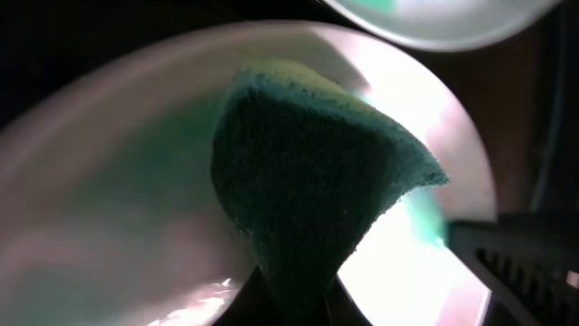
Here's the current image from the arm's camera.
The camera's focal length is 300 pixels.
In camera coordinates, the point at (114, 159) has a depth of 9.4cm.
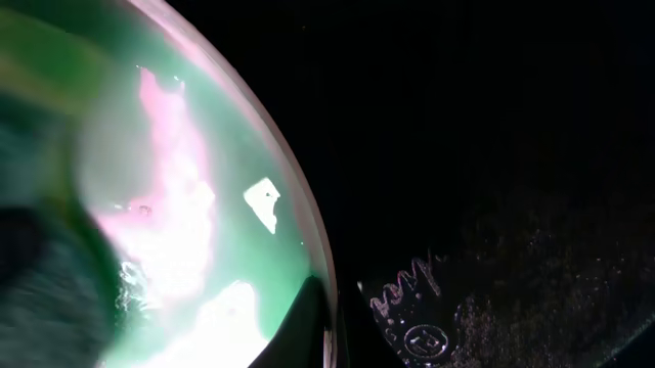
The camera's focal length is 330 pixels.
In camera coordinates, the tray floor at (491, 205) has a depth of 8.8cm.
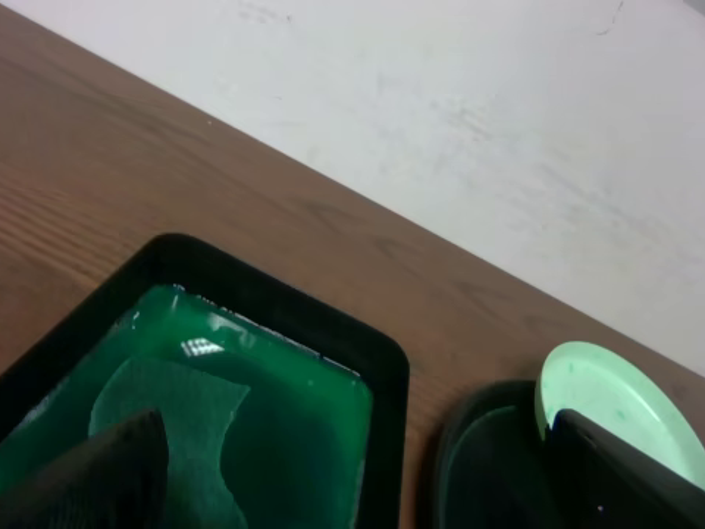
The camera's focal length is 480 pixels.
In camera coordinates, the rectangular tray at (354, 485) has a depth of 27.7cm.
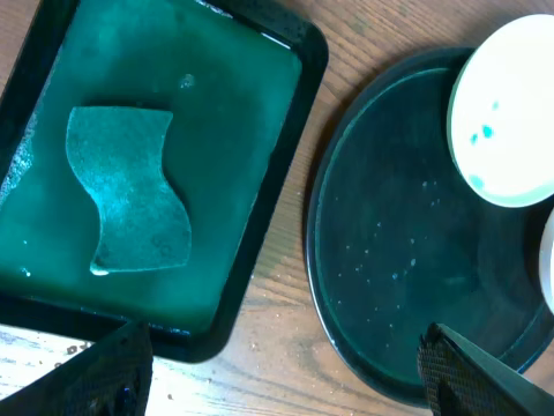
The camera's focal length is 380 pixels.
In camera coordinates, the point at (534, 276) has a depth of 42.9cm.
